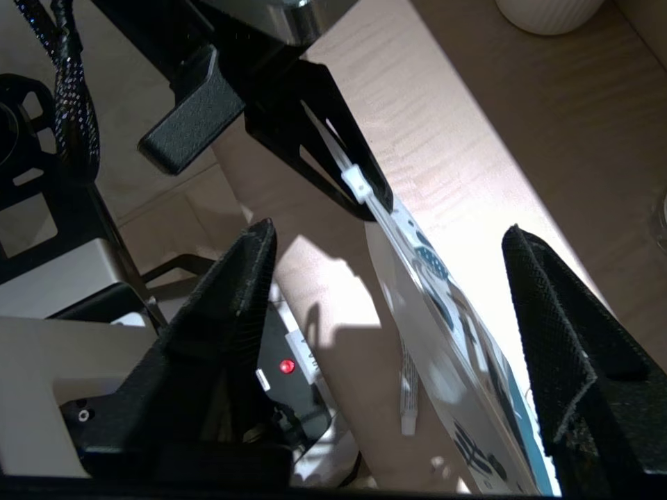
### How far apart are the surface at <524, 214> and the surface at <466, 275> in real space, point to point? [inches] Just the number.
2.6

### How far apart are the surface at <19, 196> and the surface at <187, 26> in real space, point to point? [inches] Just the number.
17.0

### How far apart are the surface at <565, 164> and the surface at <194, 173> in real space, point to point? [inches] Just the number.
42.1

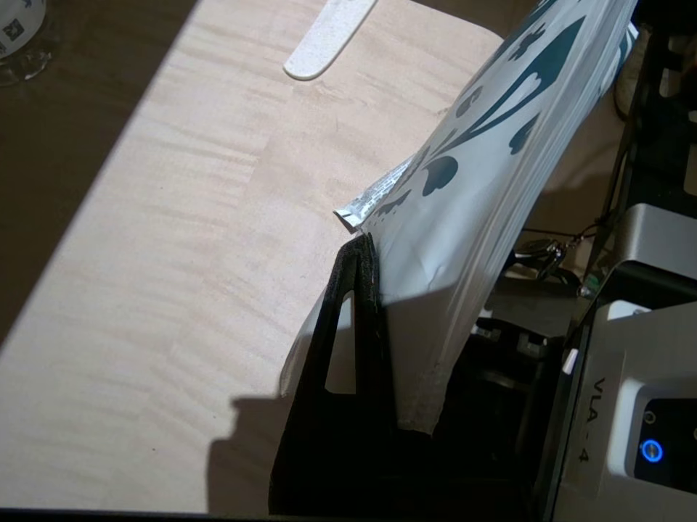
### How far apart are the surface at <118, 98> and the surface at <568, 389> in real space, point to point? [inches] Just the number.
15.2

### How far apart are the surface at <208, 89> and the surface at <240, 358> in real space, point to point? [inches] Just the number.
6.2

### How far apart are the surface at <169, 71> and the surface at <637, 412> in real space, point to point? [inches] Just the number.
14.8

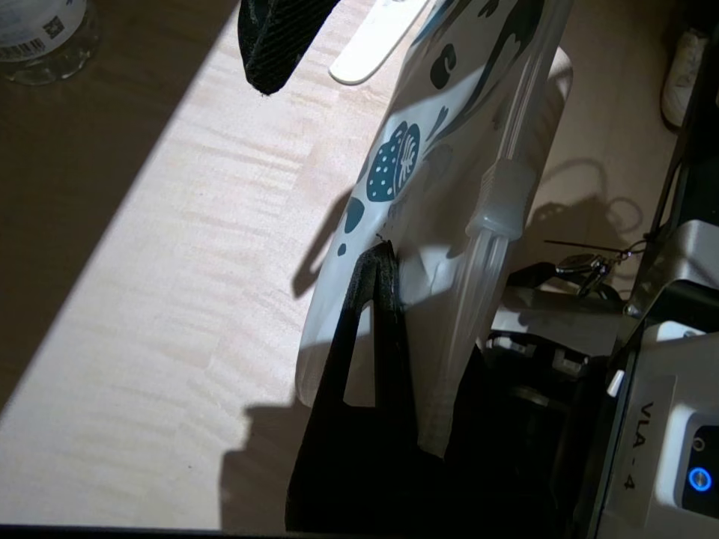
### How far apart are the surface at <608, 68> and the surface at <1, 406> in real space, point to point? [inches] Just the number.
56.1

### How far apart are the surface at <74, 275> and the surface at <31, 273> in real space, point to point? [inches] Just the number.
0.9

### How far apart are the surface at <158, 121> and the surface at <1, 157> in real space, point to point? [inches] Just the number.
3.3

